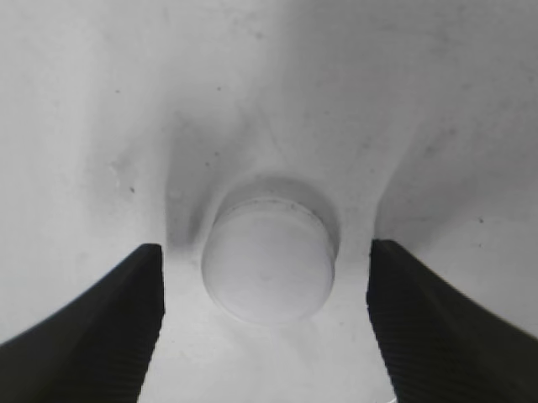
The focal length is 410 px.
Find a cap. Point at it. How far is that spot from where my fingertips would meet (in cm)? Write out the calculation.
Where the fingertips would meet: at (266, 272), depth ≈ 12.1 cm
Cap: at (267, 264), depth ≈ 11.6 cm
Ahead = object depth - fingertip depth = 11.6 - 12.1 = -0.5 cm
Right of the fingertips ≈ 0.0 cm
Down from the fingertips ≈ -0.3 cm
Distance = sqrt(ahead^2 + right^2 + down^2) = sqrt((-0.5)^2 + 0.0^2 + (-0.3)^2) = 0.6 cm
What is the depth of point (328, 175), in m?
0.11
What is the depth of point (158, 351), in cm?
14.5
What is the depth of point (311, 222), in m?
0.12
